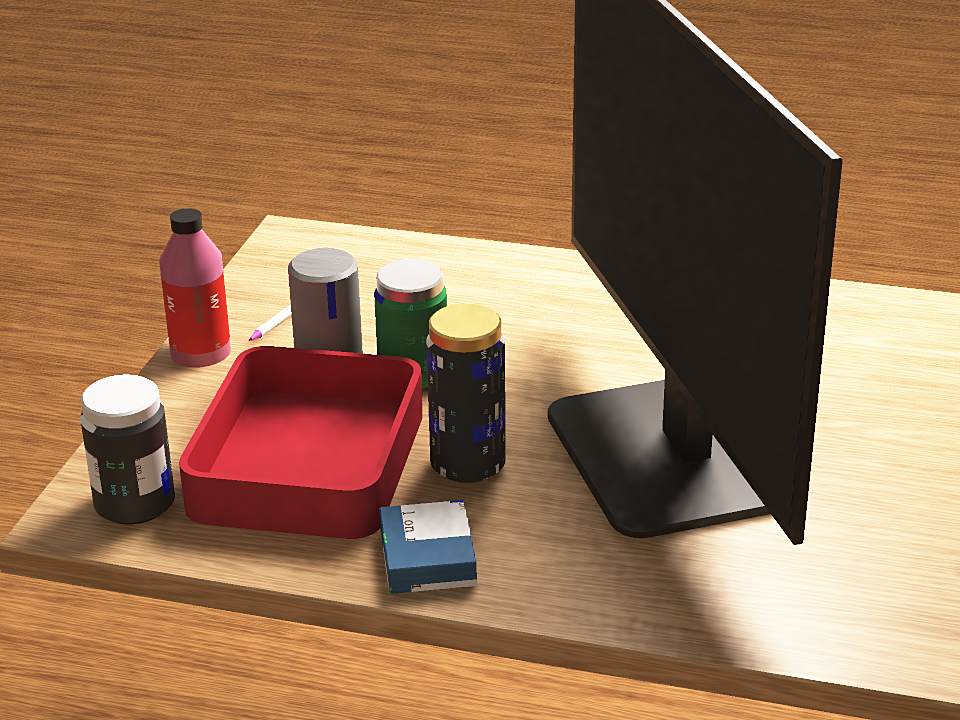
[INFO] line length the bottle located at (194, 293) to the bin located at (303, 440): 0.6 feet
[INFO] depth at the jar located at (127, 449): 4.9 feet
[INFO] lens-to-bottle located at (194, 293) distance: 5.6 feet
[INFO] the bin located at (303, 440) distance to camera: 5.4 feet
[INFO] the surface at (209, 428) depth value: 5.2 feet
